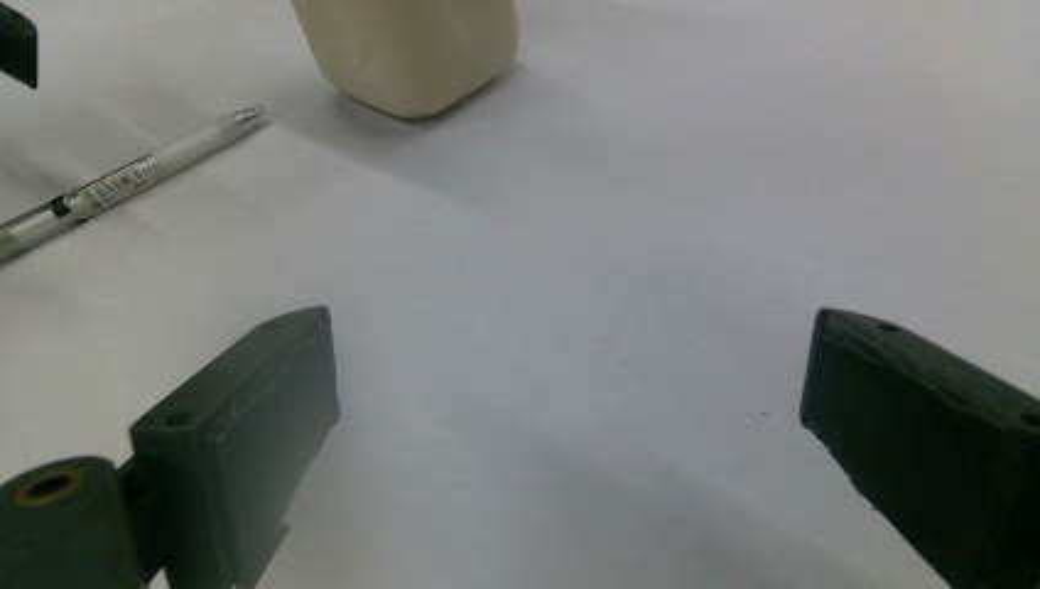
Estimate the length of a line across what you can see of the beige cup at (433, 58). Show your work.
Physical size ≈ 9.0 cm
Edge pixels: (317, 58), (511, 58)
Size in pixels = 511 - 317 = 194 px
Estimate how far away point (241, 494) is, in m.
0.065
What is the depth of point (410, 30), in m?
0.207
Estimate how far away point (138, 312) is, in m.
0.184
